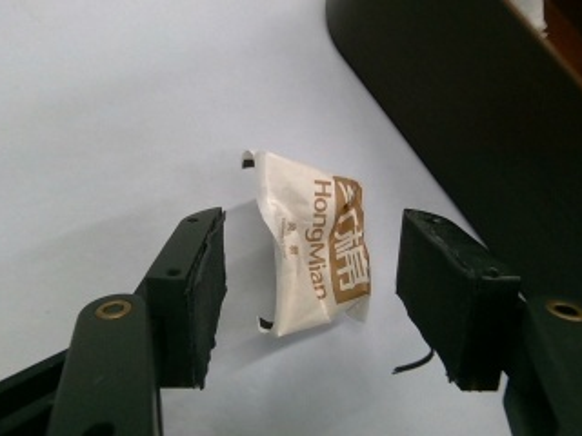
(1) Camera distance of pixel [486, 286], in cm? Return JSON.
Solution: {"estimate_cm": 6.8}
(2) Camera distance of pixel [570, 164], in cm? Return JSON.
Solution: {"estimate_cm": 11.0}
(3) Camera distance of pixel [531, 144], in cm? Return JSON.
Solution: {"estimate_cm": 11.6}
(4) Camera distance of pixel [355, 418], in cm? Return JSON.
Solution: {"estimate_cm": 12.3}
